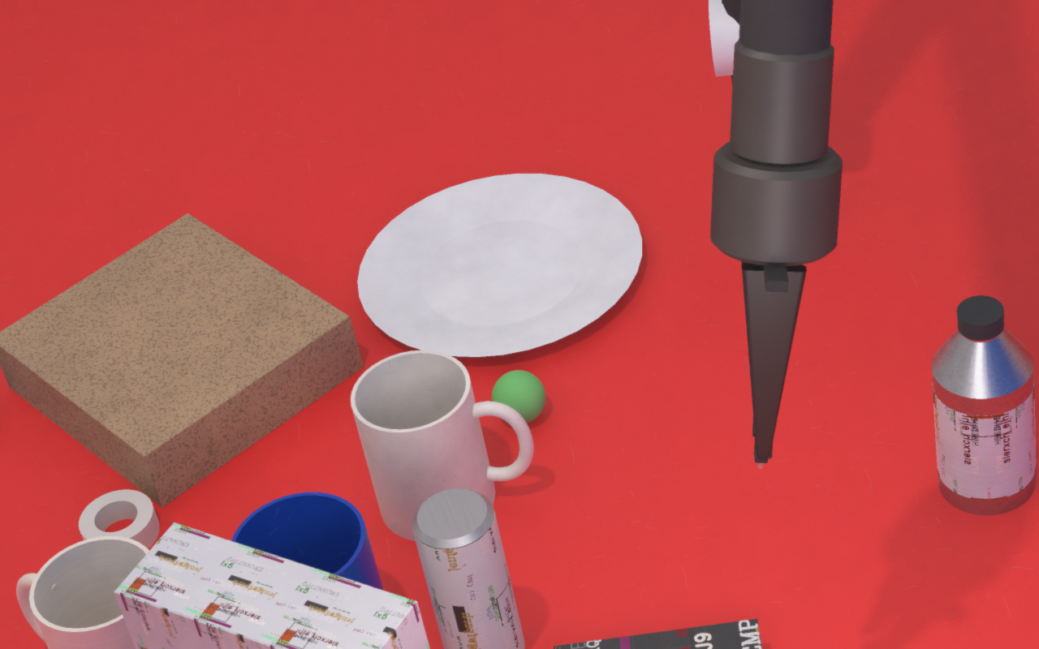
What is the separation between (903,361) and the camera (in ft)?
5.621

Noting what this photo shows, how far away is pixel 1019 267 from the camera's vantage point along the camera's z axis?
5.817ft

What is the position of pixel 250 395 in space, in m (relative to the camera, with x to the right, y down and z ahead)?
(-0.200, 0.053, 1.732)

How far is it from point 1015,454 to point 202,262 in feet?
2.191

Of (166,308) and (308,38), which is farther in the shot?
(308,38)

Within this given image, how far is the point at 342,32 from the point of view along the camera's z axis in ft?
7.147

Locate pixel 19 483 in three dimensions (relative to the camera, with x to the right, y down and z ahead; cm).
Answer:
(-37.9, 12.0, 176.5)

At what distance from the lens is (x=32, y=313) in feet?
6.017

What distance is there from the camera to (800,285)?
125.6 centimetres

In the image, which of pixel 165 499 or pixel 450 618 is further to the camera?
pixel 165 499

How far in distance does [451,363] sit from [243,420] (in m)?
0.197

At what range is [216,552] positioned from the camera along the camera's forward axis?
134.2cm

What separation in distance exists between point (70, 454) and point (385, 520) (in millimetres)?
276

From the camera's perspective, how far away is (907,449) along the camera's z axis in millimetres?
1643

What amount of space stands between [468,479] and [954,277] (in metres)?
0.421

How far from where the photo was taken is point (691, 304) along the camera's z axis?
70.87 inches

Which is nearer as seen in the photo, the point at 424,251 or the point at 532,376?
the point at 532,376
